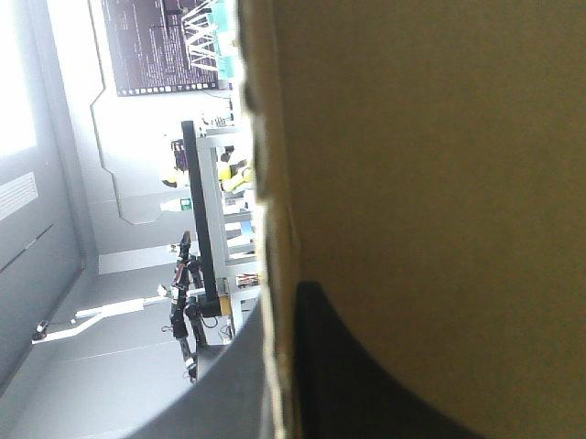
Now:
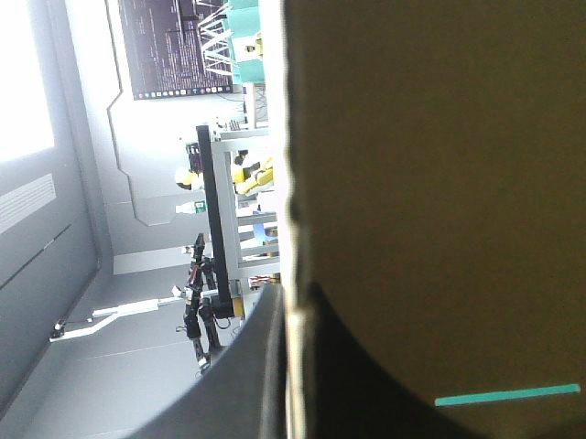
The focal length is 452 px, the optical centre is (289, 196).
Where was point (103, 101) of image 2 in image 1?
[86, 99]
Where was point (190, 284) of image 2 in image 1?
[176, 283]
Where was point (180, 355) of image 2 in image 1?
[167, 355]
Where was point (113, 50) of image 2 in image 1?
[95, 46]
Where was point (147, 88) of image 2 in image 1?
[131, 84]
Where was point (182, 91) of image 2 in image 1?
[167, 88]
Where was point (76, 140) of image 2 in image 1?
[58, 138]
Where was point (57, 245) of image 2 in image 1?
[39, 245]
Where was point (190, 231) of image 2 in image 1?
[176, 230]
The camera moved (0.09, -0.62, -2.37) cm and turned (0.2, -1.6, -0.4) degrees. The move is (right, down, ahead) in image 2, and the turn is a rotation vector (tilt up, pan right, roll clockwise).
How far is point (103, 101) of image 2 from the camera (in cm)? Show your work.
In image 1: (86, 99)
Lens distortion: small
Without the rotation = (86, 99) rotated by (-0.2, 1.6, 0.4) degrees = (102, 100)
Parallax in x = 102 - 103 = -1 px, too small to triangulate
Estimated depth ≈ 446.9 cm
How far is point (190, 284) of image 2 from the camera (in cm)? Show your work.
In image 1: (176, 283)
Lens distortion: small
Without the rotation = (176, 283) rotated by (-0.2, 1.6, 0.4) degrees = (189, 283)
Parallax in x = 189 - 190 = -1 px, too small to triangulate
Estimated depth ≈ 206.8 cm
